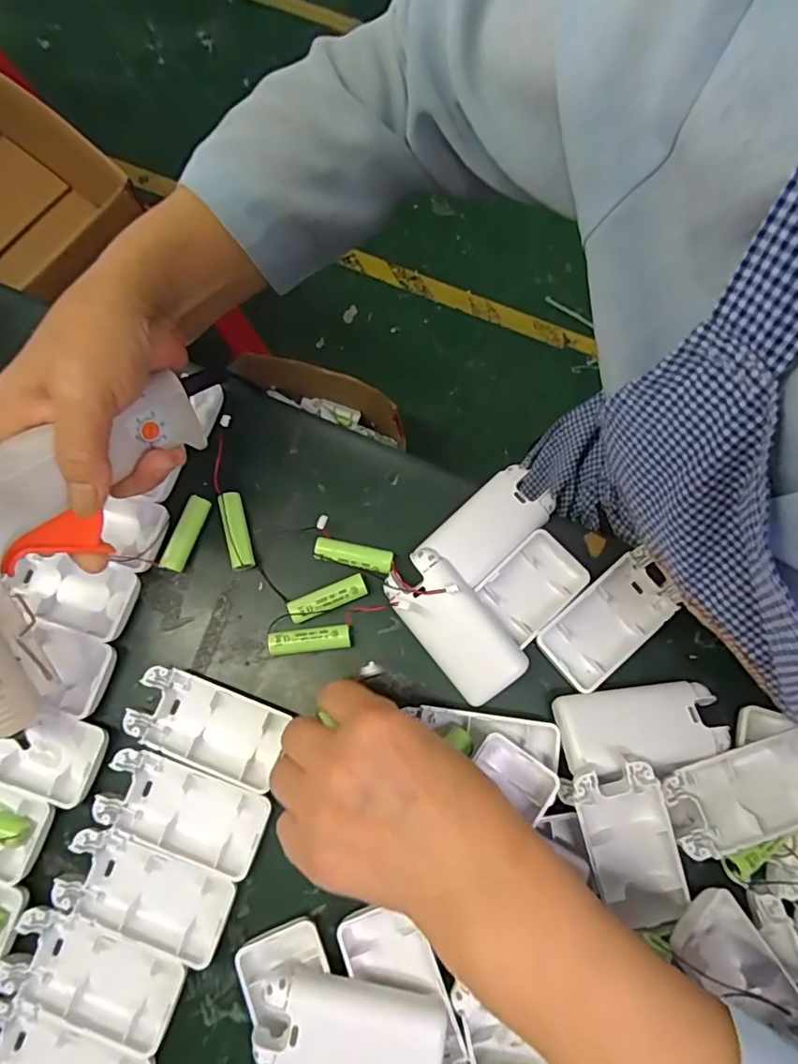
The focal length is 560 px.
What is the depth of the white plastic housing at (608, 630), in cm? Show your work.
Edges: (558, 671), (662, 573)
Real span ~ 8.7 cm
Apparent span = sqrt((662 - 558)**2 + (671 - 573)**2) = 143 px
Distance = focal length * real span / apparent span = 560 * 8.7 / 143 = 34.1 cm
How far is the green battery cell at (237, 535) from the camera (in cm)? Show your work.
Edges: (227, 491), (244, 568)
Real span ~ 5.1 cm
Apparent span = sqrt((244 - 227)**2 + (568 - 491)**2) = 79 px
Distance = focal length * real span / apparent span = 560 * 5.1 / 79 = 36.2 cm
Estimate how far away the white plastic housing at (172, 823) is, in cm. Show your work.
Edges: (109, 765), (265, 829)
Real span ~ 9.6 cm
Apparent span = sqrt((265 - 109)**2 + (829 - 765)**2) = 169 px
Distance = focal length * real span / apparent span = 560 * 9.6 / 169 = 31.8 cm
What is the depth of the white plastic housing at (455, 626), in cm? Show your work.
Edges: (410, 555), (513, 683)
Real span ~ 9.8 cm
Apparent span = sqrt((513 - 410)**2 + (683 - 555)**2) = 164 px
Distance = focal length * real span / apparent span = 560 * 9.8 / 164 = 33.5 cm
